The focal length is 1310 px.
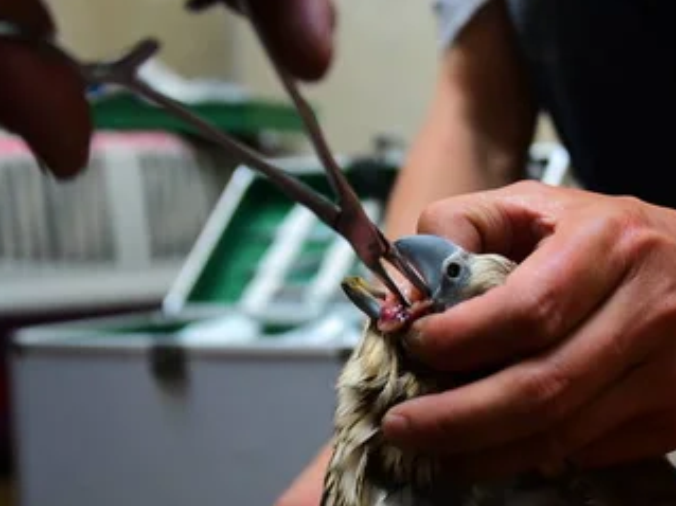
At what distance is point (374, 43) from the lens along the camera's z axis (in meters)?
2.10

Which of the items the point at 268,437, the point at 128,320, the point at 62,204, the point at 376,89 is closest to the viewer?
the point at 268,437

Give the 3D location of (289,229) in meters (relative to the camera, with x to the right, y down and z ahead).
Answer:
(-0.06, -0.03, 1.50)

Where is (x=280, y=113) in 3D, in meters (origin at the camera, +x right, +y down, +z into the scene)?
(-0.06, -0.15, 1.37)

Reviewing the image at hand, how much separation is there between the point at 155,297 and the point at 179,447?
61cm

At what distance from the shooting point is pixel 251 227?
5.04 ft

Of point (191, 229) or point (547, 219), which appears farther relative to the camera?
point (191, 229)

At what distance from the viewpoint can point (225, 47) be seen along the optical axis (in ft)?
3.94

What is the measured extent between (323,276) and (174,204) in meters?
0.39

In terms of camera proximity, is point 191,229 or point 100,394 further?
point 191,229

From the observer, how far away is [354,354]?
0.54m

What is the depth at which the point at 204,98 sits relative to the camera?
1.36 metres

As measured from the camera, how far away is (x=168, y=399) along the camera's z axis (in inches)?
45.2

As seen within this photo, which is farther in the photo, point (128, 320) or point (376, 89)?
point (376, 89)

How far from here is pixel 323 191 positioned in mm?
649

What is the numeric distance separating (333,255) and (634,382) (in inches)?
39.6

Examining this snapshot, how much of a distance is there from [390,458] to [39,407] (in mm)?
799

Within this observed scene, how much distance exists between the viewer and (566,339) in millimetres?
437

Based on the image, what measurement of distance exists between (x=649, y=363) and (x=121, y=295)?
4.34ft

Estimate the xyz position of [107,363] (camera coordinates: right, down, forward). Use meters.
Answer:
(-0.21, 0.10, 1.19)

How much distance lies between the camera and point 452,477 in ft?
1.60

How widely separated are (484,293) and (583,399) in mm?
51

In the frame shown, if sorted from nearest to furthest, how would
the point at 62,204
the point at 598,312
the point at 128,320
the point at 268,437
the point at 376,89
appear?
1. the point at 598,312
2. the point at 268,437
3. the point at 128,320
4. the point at 62,204
5. the point at 376,89
